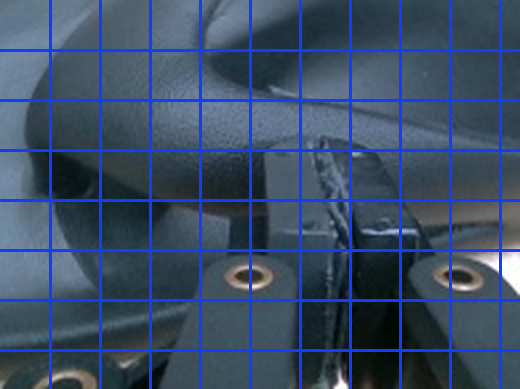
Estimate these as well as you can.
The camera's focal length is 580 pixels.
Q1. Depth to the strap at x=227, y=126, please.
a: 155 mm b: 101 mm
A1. b

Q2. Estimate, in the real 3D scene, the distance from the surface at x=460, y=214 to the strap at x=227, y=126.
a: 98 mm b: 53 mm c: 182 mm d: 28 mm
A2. b

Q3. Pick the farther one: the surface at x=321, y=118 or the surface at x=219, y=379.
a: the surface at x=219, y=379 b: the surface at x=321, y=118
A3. b

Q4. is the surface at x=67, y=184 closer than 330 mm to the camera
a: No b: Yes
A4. b

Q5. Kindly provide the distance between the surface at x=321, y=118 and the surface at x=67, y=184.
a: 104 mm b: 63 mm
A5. b

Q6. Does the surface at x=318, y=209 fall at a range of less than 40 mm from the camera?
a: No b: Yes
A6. a

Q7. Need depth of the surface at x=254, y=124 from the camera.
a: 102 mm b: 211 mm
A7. a

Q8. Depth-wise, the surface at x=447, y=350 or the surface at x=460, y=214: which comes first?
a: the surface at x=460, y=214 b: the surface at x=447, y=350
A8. b

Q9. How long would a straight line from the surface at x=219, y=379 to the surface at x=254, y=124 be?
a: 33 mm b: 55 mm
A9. b

